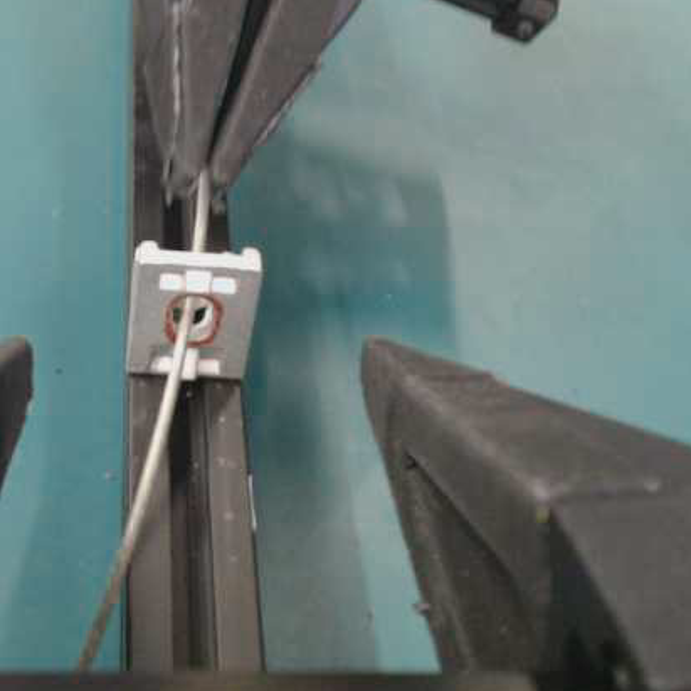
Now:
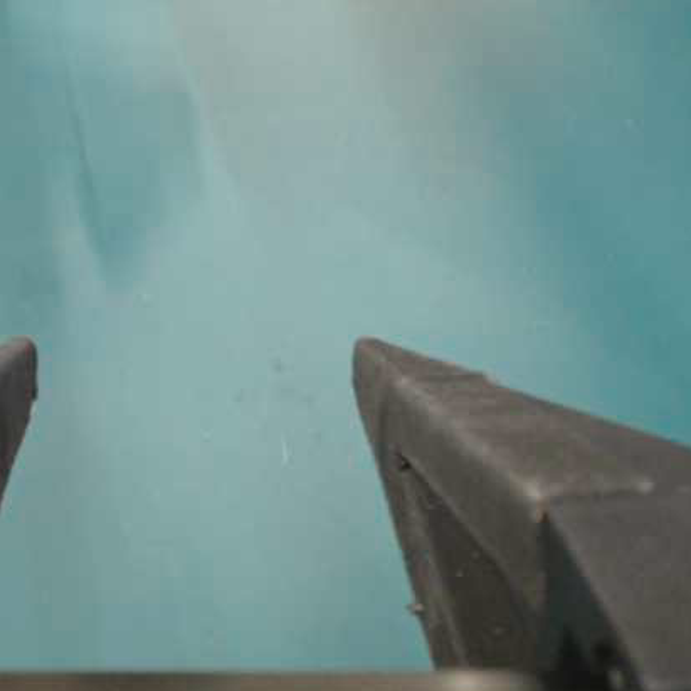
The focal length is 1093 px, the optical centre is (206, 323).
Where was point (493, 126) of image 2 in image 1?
out of view
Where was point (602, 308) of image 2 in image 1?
out of view
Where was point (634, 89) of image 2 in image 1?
out of view
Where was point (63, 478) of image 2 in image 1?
hidden
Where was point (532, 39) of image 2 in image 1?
out of view
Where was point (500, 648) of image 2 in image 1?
on the gripper
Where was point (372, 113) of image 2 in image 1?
out of view
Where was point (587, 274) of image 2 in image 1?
out of view
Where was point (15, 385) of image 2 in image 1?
on the gripper
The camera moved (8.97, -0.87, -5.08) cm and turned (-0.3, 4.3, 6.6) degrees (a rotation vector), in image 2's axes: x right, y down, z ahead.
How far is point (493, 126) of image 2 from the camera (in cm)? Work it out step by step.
In image 1: out of view, so can't triangulate
Estimated depth ≈ 40.0 cm
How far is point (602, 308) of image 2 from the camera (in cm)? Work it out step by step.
In image 1: out of view, so can't triangulate
Estimated depth ≈ 33.8 cm
